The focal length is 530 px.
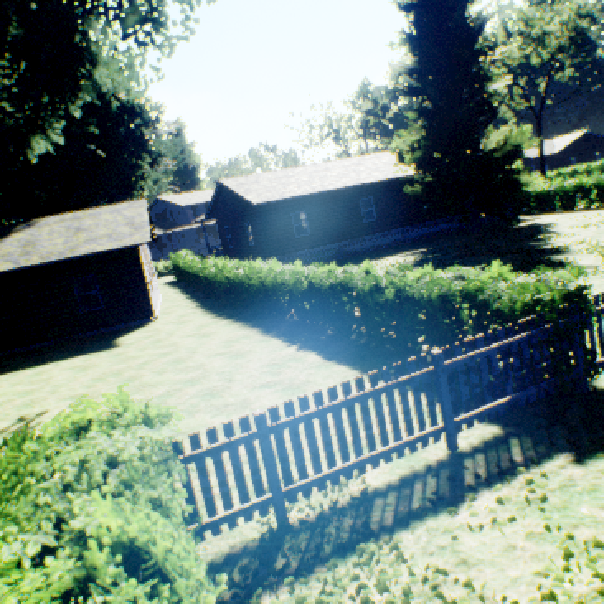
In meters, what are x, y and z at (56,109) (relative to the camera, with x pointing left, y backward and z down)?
(9.62, -20.26, -7.56)

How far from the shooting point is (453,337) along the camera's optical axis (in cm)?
957

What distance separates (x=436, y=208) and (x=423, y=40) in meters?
9.98

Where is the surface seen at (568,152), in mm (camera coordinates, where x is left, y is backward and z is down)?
(-37369, -74282, -21114)

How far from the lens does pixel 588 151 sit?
75.8m

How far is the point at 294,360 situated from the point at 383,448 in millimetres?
6367

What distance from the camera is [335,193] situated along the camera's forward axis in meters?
34.1

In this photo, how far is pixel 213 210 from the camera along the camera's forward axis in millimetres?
40936

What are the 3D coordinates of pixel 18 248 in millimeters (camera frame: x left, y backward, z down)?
(12623, -23204, -2425)

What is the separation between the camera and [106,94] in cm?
3756

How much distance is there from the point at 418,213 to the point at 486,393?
3074 cm

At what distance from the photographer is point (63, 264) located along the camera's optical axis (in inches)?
897

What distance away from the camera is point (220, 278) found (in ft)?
78.1

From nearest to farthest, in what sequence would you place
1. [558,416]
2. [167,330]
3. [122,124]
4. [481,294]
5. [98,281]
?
1. [558,416]
2. [481,294]
3. [167,330]
4. [98,281]
5. [122,124]

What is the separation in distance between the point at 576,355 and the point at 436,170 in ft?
92.1

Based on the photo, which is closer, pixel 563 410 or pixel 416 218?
pixel 563 410

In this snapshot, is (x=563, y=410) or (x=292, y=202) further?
(x=292, y=202)

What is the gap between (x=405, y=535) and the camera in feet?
18.6

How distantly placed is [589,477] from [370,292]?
259 inches

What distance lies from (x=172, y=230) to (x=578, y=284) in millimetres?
72625

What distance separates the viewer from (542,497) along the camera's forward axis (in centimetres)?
576

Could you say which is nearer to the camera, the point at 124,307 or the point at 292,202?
the point at 124,307

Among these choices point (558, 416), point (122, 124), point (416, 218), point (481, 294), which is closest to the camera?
point (558, 416)
